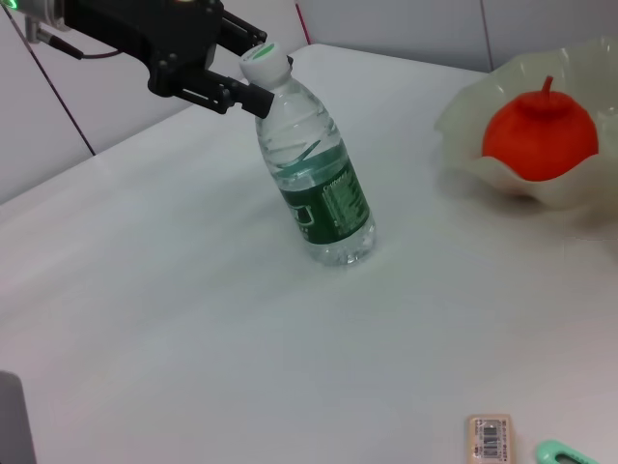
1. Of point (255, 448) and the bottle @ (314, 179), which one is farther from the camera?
the bottle @ (314, 179)
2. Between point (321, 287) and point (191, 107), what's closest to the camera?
point (321, 287)
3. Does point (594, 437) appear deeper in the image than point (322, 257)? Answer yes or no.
no
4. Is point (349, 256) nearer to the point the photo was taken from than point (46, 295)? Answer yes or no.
yes
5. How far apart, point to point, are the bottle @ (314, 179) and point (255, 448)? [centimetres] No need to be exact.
19 centimeters
